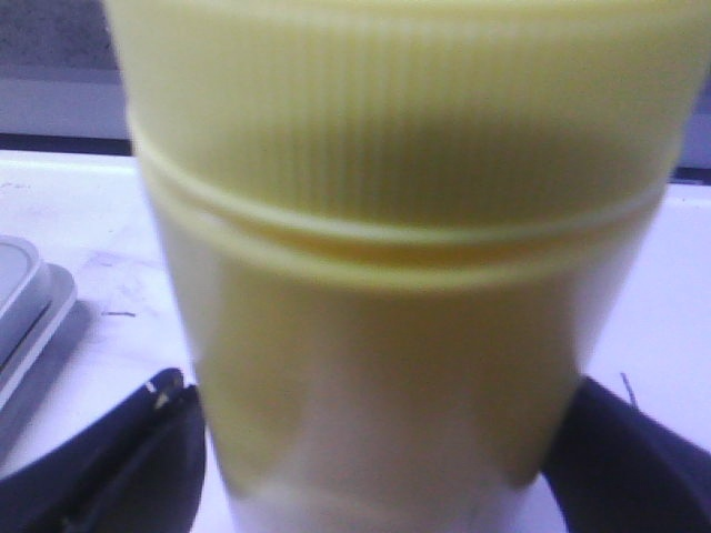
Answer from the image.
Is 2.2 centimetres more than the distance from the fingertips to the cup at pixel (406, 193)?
no
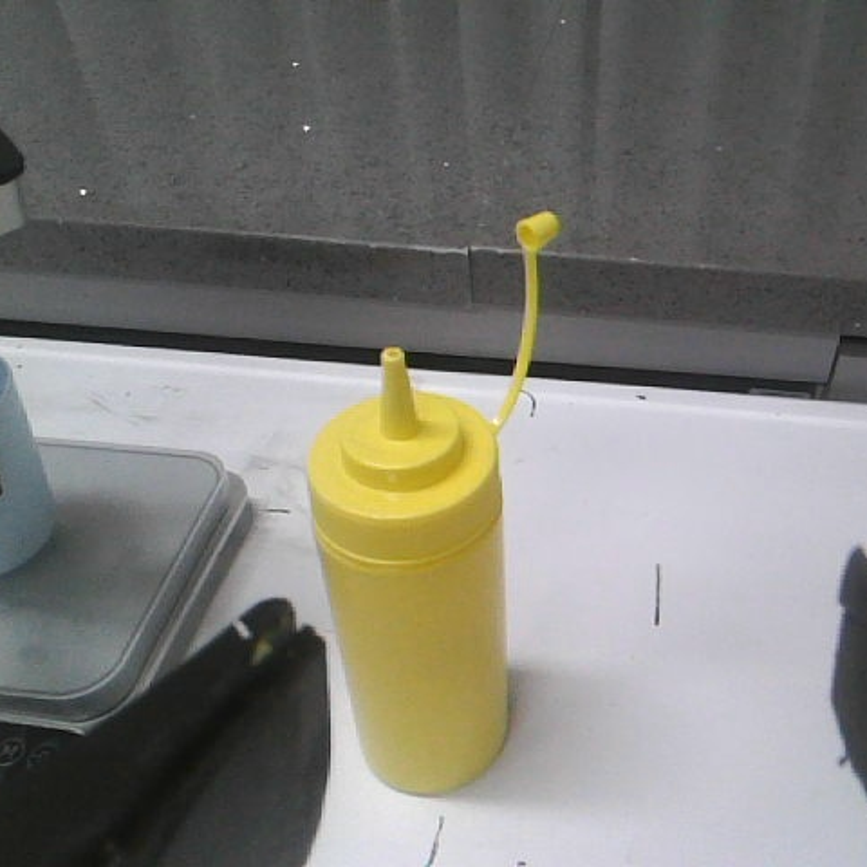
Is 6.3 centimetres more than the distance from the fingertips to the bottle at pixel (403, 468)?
no
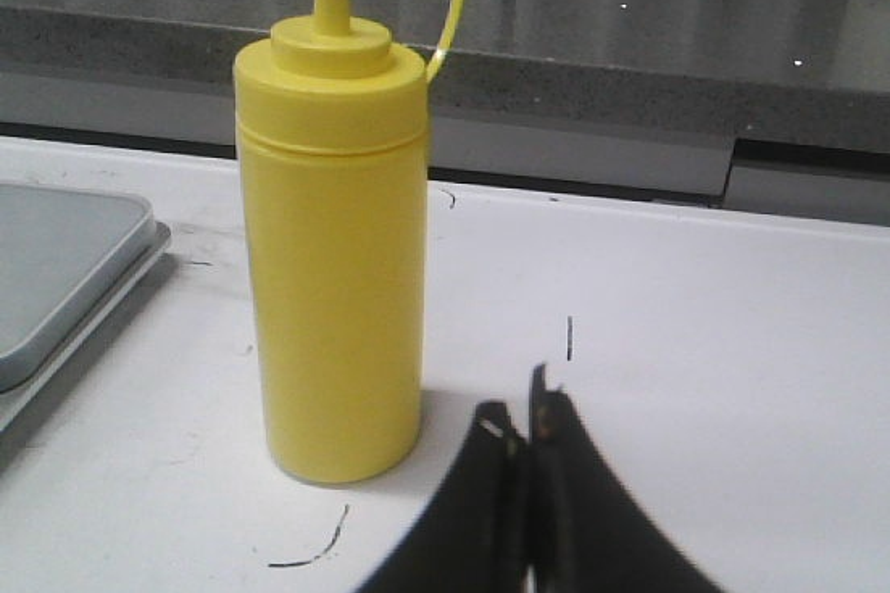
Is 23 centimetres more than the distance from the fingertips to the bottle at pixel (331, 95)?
yes
